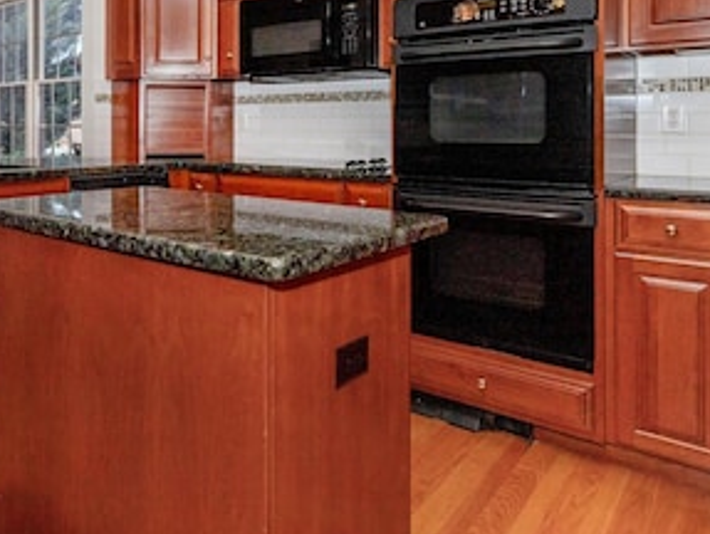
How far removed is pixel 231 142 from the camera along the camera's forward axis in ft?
12.8

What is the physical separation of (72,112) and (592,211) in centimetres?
404

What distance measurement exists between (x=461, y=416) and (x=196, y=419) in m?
1.76

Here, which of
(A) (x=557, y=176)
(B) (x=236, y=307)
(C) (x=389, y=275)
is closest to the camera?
(B) (x=236, y=307)

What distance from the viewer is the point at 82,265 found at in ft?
4.08

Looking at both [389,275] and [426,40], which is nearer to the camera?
[389,275]

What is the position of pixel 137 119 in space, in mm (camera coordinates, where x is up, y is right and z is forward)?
(817, -1219, 3633)

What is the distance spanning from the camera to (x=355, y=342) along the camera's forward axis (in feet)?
4.20

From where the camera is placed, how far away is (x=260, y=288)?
1050 millimetres

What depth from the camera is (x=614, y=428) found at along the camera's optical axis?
252 cm

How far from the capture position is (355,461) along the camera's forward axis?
1.33 m

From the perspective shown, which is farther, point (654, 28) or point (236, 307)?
point (654, 28)

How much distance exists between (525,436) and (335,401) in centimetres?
162

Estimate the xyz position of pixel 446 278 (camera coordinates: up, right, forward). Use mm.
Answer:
(-20, 305, 2678)

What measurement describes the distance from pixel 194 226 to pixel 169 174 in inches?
86.8

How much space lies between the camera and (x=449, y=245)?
264 centimetres

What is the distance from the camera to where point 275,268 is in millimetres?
985

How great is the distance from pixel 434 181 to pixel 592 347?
73 centimetres

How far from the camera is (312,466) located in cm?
120

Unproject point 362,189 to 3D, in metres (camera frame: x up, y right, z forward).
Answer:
(0.32, 0.02, 2.84)

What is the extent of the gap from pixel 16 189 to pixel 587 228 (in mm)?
2045

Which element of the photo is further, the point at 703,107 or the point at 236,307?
the point at 703,107

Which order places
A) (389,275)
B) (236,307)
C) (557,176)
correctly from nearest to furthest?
1. (236,307)
2. (389,275)
3. (557,176)
